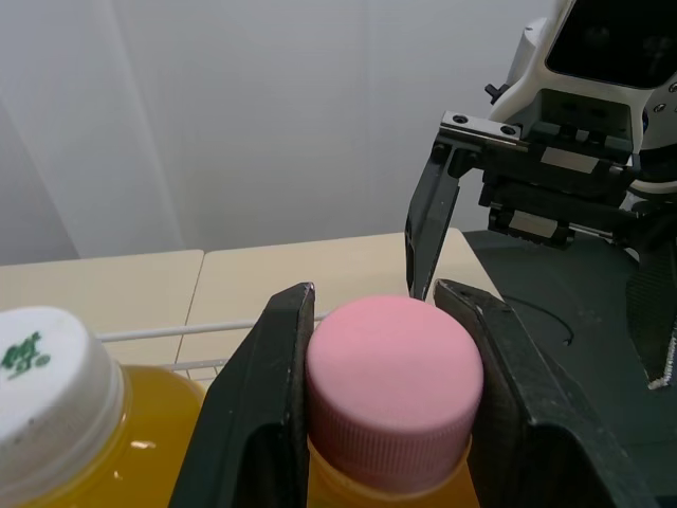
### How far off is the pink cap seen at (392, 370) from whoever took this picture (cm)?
7.0 centimetres.

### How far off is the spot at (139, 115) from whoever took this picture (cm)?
82.6 centimetres.

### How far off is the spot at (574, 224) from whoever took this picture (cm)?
15.9 centimetres.

